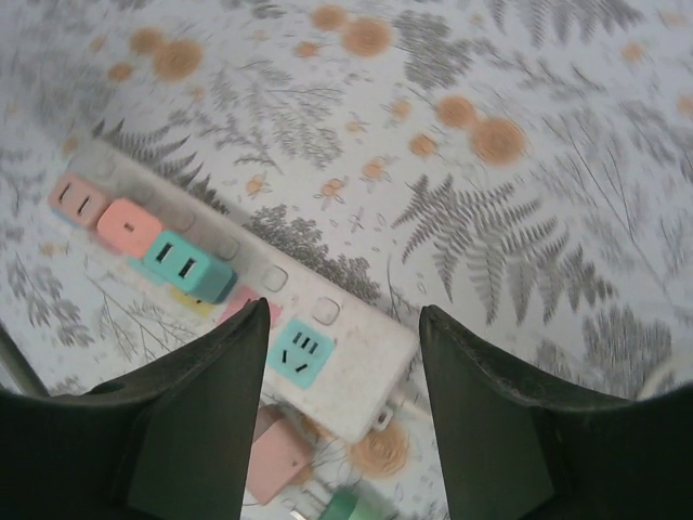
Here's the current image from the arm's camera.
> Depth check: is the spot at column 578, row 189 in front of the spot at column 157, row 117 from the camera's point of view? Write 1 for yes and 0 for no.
1
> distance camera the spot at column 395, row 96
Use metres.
0.348 meters
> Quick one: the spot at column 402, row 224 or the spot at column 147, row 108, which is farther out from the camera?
the spot at column 147, row 108
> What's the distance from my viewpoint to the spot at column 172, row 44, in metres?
0.392 meters
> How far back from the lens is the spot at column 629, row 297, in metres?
0.284 meters
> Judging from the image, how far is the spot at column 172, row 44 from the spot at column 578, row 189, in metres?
0.372 meters
